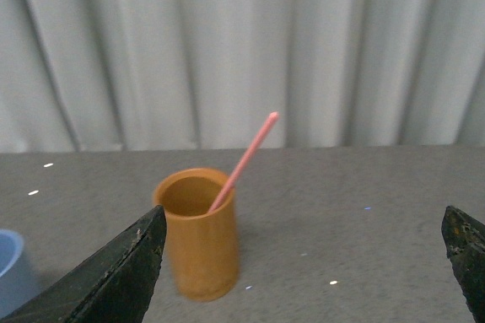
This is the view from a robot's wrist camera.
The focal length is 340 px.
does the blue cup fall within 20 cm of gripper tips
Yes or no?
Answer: No.
